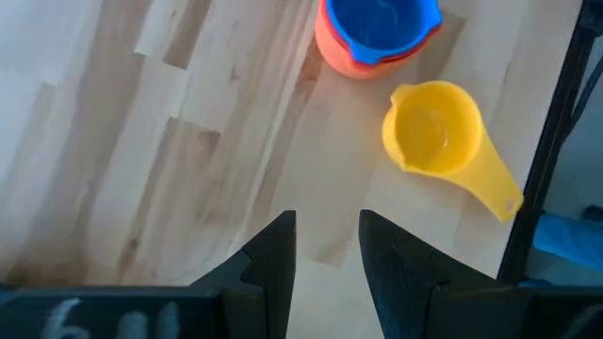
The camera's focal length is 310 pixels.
Seen from the wrist camera, if the gripper carried a box over to the handle at (x=484, y=178), which way would the gripper move, left or right? Answer: right
In a left-right mirrored copy of the photo, which side of the blue scoop at (x=382, y=26) is the handle at (x=484, y=178) on, right or left? Answer: left
